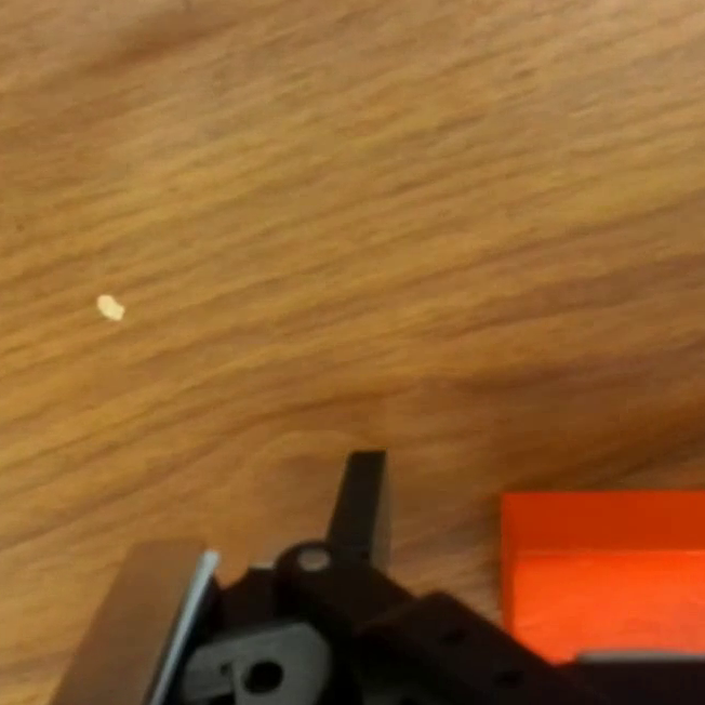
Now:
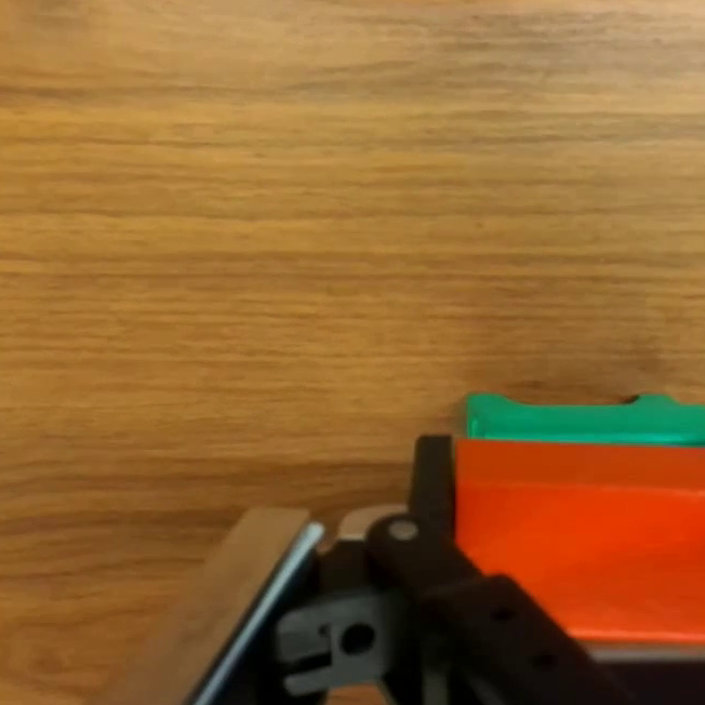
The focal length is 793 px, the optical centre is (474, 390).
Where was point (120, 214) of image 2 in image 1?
hidden
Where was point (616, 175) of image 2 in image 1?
out of view
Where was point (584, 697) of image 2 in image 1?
on the gripper
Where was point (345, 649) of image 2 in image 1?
on the gripper
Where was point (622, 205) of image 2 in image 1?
out of view
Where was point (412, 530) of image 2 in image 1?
on the gripper
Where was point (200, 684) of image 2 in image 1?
on the gripper
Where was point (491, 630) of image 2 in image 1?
on the gripper
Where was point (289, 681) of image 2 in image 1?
on the gripper
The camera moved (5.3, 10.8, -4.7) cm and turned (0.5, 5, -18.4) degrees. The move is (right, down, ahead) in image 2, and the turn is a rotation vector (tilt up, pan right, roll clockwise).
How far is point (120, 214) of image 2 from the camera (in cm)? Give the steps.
Match in image 1: hidden, so can't triangulate
Depth ≈ 22.2 cm
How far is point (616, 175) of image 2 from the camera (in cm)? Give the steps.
Match in image 1: out of view, so can't triangulate
Depth ≈ 22.1 cm
